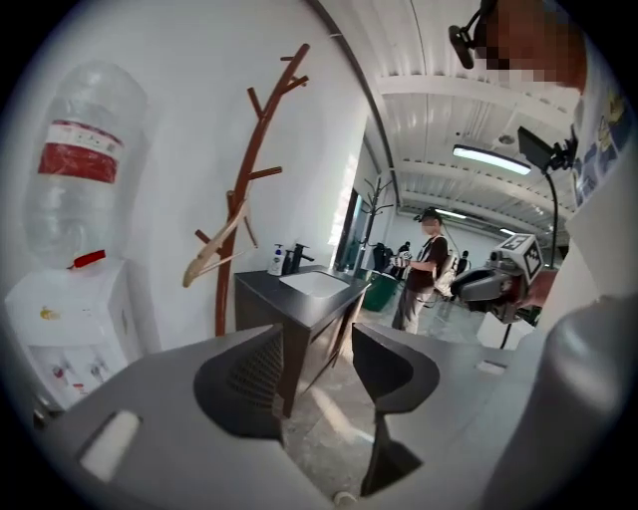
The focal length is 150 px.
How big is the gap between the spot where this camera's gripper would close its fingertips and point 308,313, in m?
0.440

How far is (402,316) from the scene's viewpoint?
4.665ft

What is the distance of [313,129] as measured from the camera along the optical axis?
80.8cm

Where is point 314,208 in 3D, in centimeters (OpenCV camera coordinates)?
(-2.5, -32.7, 106.7)

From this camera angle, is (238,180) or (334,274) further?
(334,274)

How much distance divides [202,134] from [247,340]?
68.5 centimetres

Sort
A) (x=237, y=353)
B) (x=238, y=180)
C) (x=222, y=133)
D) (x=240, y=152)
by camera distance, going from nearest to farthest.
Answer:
(x=237, y=353), (x=238, y=180), (x=222, y=133), (x=240, y=152)

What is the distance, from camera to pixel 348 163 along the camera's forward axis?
1297 mm

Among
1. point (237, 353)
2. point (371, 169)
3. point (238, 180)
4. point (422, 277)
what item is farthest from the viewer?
point (371, 169)

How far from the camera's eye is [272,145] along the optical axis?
2.087 feet

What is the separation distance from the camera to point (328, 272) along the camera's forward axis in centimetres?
116.4

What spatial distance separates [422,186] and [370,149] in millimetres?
2025

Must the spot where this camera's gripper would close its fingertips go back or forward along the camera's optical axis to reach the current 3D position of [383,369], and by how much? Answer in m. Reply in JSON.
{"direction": "back", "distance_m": 0.052}

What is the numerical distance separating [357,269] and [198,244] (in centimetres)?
139.9

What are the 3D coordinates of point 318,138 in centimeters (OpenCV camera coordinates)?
(0.4, -78.0, 87.5)

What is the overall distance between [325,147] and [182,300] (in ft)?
4.074

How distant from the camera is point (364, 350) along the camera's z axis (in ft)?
0.242

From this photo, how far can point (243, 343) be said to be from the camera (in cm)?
6.5

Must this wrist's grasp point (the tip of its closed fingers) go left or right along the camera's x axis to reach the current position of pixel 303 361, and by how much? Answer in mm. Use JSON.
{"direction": "left", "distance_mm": 59}

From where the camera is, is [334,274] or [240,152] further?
[334,274]

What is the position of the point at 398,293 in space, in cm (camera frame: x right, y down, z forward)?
(192.1, 95.6, 328.5)

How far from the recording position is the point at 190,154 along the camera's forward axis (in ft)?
1.239

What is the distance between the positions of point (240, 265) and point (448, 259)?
174.7cm

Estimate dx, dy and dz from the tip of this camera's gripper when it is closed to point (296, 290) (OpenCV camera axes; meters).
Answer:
(-0.107, 0.118, 0.573)

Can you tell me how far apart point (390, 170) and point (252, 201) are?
310.9cm

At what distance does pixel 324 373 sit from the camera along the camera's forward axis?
3.075ft

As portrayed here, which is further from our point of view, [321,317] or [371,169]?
[371,169]
